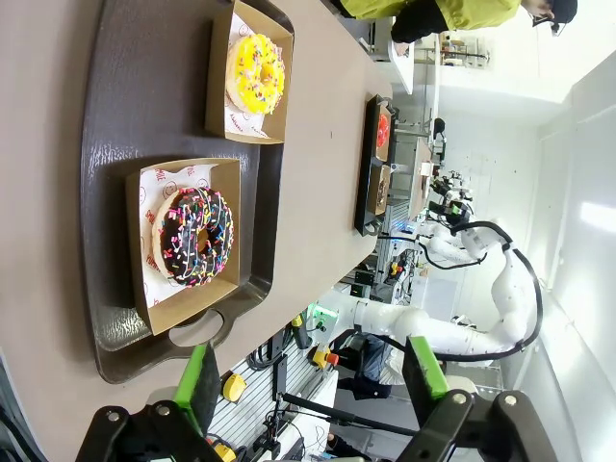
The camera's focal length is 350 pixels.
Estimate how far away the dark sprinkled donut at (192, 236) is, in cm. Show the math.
True span ≈ 8.9 cm
Edge pixels: (193, 187), (199, 284)
Span in the image = √((199 − 193)² + (284 − 187)²) = 97 px
Depth = focal length × true span / span in the image = 350 × 8.9 / 97 = 32.1 cm
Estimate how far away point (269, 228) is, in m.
0.47
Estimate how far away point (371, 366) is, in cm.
287.2
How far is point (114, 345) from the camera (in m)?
0.27
